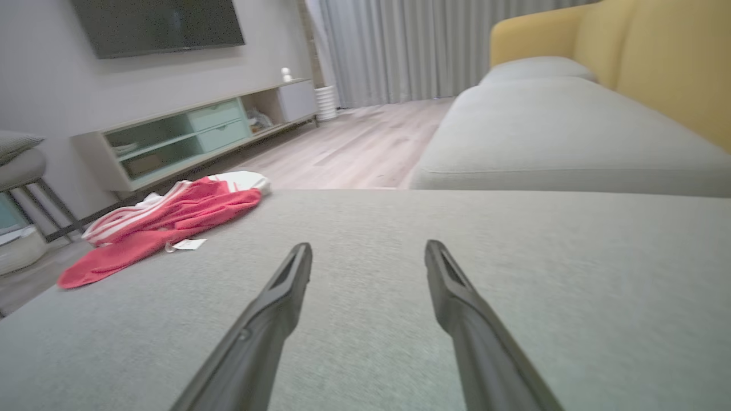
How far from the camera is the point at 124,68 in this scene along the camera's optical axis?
1791 millimetres

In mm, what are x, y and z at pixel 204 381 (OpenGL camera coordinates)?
(-36, -34, -61)

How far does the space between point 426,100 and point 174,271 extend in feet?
11.536

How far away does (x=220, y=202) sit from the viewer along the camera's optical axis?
17.17 inches

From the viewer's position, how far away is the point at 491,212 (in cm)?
31.8

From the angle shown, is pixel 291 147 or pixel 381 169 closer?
pixel 381 169

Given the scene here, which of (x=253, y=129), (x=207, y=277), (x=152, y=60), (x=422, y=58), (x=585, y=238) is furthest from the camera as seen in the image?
(x=422, y=58)

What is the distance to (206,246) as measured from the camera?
0.369 metres

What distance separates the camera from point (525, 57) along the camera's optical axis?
2.231 meters

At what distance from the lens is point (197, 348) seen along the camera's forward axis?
0.744 feet

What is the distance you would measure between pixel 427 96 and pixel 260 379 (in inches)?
152.62

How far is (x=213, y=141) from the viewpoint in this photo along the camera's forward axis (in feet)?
6.791

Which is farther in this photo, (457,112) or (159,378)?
(457,112)

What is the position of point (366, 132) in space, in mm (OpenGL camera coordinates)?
(4, 839, -2467)

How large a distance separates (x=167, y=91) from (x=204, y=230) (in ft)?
7.502

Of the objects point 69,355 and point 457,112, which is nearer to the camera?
point 69,355

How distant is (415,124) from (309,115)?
1.158m

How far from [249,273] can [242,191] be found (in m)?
0.210

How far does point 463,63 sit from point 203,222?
3.570 meters

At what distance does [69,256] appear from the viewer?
1.367 m

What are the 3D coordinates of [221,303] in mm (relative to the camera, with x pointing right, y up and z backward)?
(-137, -72, -265)

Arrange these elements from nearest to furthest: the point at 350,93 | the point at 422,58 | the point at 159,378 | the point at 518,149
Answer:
the point at 159,378, the point at 518,149, the point at 422,58, the point at 350,93

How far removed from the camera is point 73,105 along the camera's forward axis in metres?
1.586
